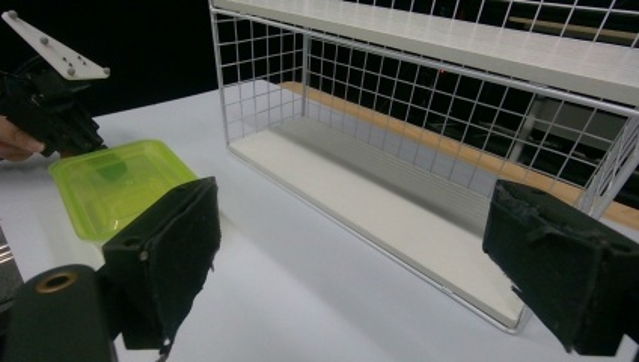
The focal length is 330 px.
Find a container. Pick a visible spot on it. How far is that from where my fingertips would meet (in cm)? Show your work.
Where the fingertips would meet: pixel (344, 199), depth ≈ 11.2 cm
Container: pixel (113, 184), depth ≈ 33.5 cm
Forward = object depth − fingertip depth = 33.5 − 11.2 = 22.3 cm
Right of the fingertips ≈ -22.0 cm
Down from the fingertips ≈ -0.2 cm
Total distance = √(forward² + right² + down²) = √(22.3² + (-22.0)² + (-0.2)²) = 31.3 cm
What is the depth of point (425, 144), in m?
0.52
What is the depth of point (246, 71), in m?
0.89
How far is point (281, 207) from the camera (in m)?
0.38
